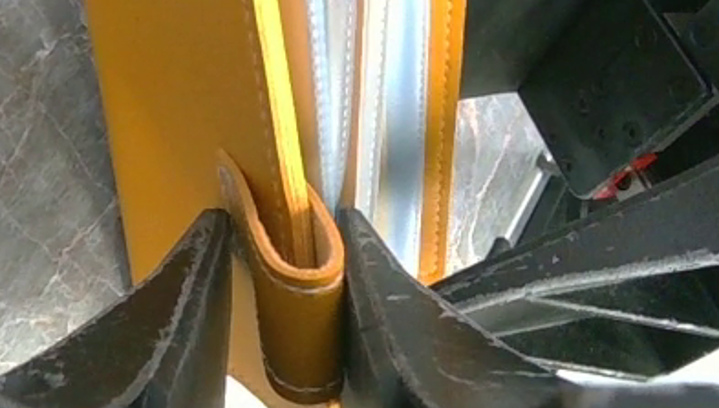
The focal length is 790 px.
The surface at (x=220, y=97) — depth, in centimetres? It's roughly 12.7 centimetres from the lens.
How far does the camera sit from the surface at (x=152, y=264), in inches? Depth: 7.0 inches.
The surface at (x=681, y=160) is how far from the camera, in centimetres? Somewhere near 19.7 centimetres.
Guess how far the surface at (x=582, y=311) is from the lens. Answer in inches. Approximately 7.0 inches.
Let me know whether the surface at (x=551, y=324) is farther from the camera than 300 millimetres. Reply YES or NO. NO.
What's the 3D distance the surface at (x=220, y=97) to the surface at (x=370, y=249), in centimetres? Around 3.5 centimetres.
